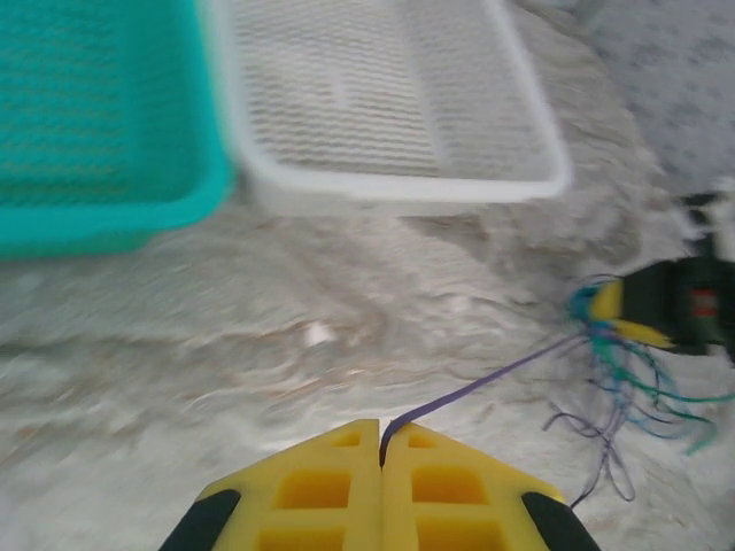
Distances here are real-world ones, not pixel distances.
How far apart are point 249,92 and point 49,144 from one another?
0.151 m

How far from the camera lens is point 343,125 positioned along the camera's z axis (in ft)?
1.321

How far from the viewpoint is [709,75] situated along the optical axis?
2.084 feet

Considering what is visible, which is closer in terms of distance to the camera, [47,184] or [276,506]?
[276,506]

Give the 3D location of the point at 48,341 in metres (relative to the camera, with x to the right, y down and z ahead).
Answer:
(-0.184, 0.037, 0.253)

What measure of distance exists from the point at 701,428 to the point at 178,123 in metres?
0.551

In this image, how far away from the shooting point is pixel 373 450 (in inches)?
3.00

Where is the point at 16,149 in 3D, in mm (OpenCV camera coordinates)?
(-226, -80, 283)

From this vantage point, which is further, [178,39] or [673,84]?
[673,84]

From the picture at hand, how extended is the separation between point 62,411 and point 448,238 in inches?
12.29

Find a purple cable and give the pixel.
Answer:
(482, 385)

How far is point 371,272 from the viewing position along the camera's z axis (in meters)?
0.363

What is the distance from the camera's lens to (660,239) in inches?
22.28

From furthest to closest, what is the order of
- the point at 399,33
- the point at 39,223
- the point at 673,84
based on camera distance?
the point at 673,84, the point at 399,33, the point at 39,223

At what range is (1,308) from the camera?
24.9cm

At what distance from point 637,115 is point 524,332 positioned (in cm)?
53.3

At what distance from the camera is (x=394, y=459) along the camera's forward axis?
2.87 inches

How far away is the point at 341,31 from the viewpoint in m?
0.451
